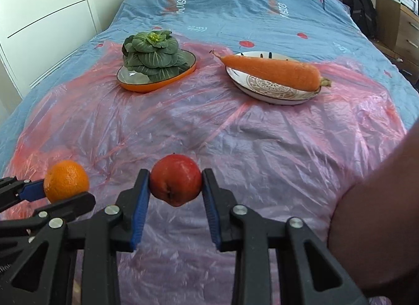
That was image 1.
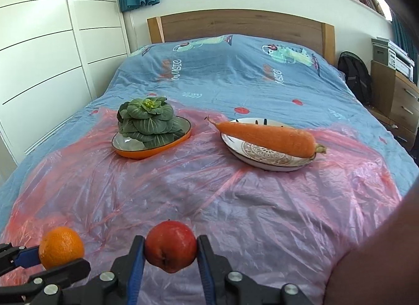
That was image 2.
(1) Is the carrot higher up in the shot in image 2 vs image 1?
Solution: no
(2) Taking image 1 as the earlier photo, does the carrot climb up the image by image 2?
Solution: no
